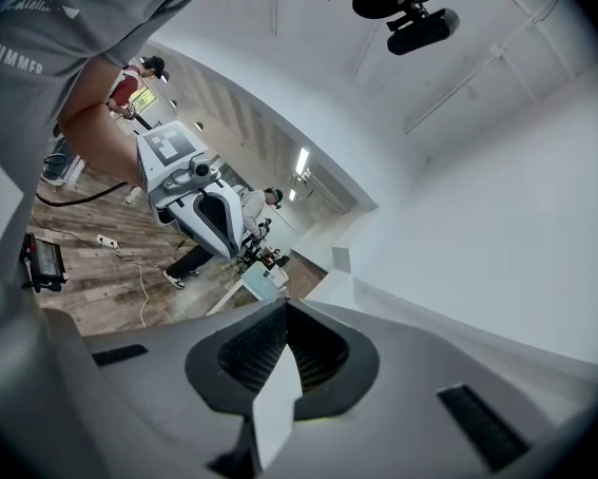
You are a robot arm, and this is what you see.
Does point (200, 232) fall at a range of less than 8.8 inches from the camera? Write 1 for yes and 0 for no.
1
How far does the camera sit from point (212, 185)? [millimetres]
Around 203 millimetres
